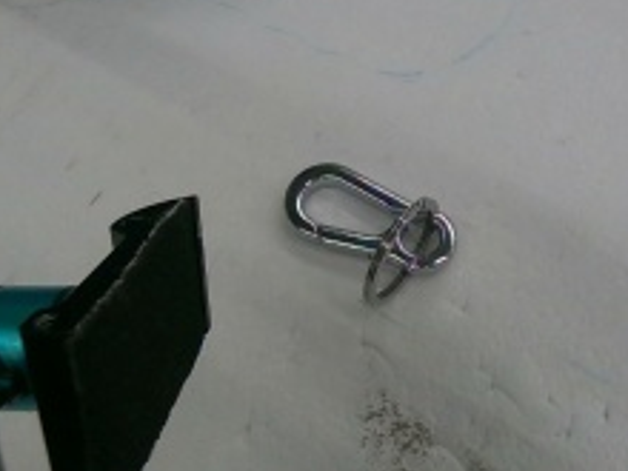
<question>How far into the scene is the key clip at (369, 221), counting from the camera? Report lengths in millimeters. No need to be exact.</question>
<answer>170</answer>
<question>How far into the scene is the point at (526, 261), counting from the camera? Report lengths in millimeters. No need to be exact.</question>
<answer>161</answer>
<question>How far into the scene is the white mat at (620, 38), counting from the camera? Report lengths in millimeters. No need to be exact.</question>
<answer>181</answer>
